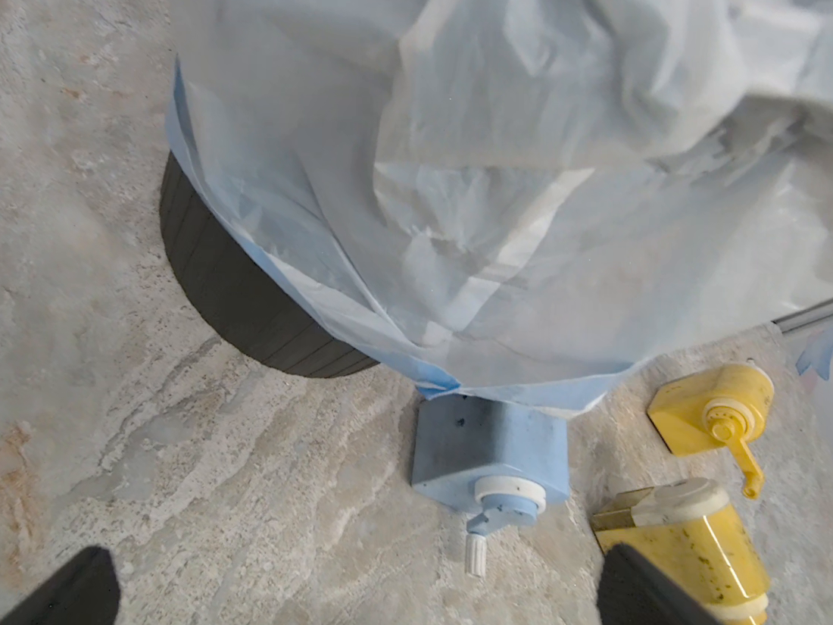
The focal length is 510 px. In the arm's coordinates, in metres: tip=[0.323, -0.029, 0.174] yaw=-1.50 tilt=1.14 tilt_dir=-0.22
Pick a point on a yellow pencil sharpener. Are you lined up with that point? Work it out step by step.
Yellow pencil sharpener: at (711, 407)
Going straight down, the gripper lands at: (152, 605)
Gap right in the picture ≈ 0.413 m
Gap up in the picture ≈ 0.137 m
Picture right, in the arm's axes = (cos(yaw), sin(yaw)) = (cos(-1.50), sin(-1.50)) = (0.071, -0.997)
Picture up, in the arm's axes = (-sin(yaw), cos(yaw)) = (0.997, 0.071)
Move = gap right · picture right + gap up · picture up = 0.413 · (0.071, -0.997) + 0.137 · (0.997, 0.071) = (0.166, -0.402) m
Target = tip + move = (0.323, -0.029) + (0.166, -0.402) = (0.489, -0.431) m
Length of the move = √(0.166² + (-0.402)²) = 0.435 m
Lined up (within 0.02 m)? 0.435 ≥ 0.02, so no
